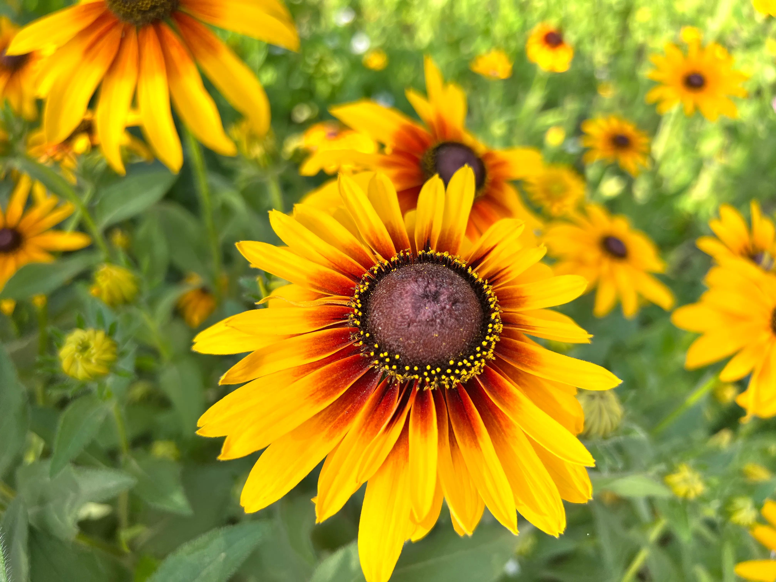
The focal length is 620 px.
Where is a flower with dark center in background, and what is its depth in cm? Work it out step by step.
Location: (435, 154)
Edges: (330, 110), (540, 222)
Apparent size = sqrt((540 - 330)^2 + (222 - 110)^2) = 238 px
Actual size ≈ 5.9 cm
Depth = focal length * actual size / apparent size = 620 * 5.9 / 238 = 15.4 cm
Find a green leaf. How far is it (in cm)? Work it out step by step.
Location: (132, 195)
Edges: (94, 217), (171, 173)
Apparent size = sqrt((171 - 94)^2 + (217 - 173)^2) = 89 px
Actual size ≈ 2.3 cm
Depth = focal length * actual size / apparent size = 620 * 2.3 / 89 = 16.0 cm
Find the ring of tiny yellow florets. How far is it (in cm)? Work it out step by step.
Location: (455, 365)
Edges: (353, 296), (494, 349)
Apparent size = sqrt((494 - 353)^2 + (349 - 296)^2) = 151 px
Actual size ≈ 2.8 cm
Depth = focal length * actual size / apparent size = 620 * 2.8 / 151 = 11.5 cm
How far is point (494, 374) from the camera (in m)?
0.113
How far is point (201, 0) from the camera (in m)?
0.133
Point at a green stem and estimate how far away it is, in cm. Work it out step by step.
Location: (206, 204)
Edges: (187, 128), (220, 297)
Apparent size = sqrt((220 - 187)^2 + (297 - 128)^2) = 172 px
Actual size ≈ 4.6 cm
Depth = focal length * actual size / apparent size = 620 * 4.6 / 172 = 16.6 cm
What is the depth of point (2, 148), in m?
0.152
